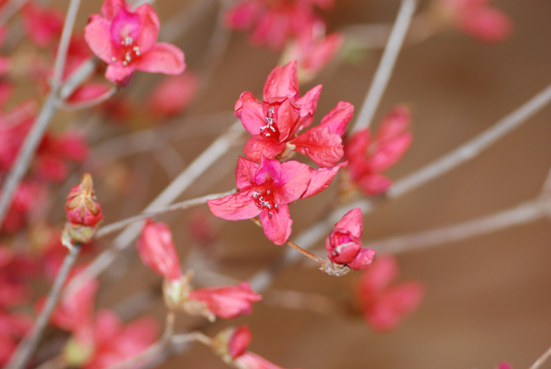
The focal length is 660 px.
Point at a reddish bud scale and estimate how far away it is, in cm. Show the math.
Location: (83, 204)
Edges: (82, 175), (84, 225)
Size in pixels = √((84 - 82)² + (225 - 175)²) = 50 px
Real size ≈ 1.0 cm
Depth = focal length × real size / size in pixels = 660 × 1.0 / 50 = 13.2 cm
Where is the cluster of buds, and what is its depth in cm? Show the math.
Location: (180, 284)
Edges: (138, 240), (238, 315)
Size in pixels = √((238 - 138)² + (315 - 240)²) = 125 px
Real size ≈ 3.0 cm
Depth = focal length × real size / size in pixels = 660 × 3.0 / 125 = 15.8 cm
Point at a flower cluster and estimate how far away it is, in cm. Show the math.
Location: (279, 146)
Edges: (264, 231), (296, 63)
Size in pixels = √((296 - 264)² + (231 - 63)²) = 171 px
Real size ≈ 3.5 cm
Depth = focal length × real size / size in pixels = 660 × 3.5 / 171 = 13.5 cm
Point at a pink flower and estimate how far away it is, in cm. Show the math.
Location: (291, 120)
Edges: (237, 101), (342, 140)
Size in pixels = √((342 - 237)² + (140 - 101)²) = 112 px
Real size ≈ 2.3 cm
Depth = focal length × real size / size in pixels = 660 × 2.3 / 112 = 13.6 cm
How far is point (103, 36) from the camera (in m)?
0.145
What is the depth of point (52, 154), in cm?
21.4
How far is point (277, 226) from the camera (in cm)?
13.4
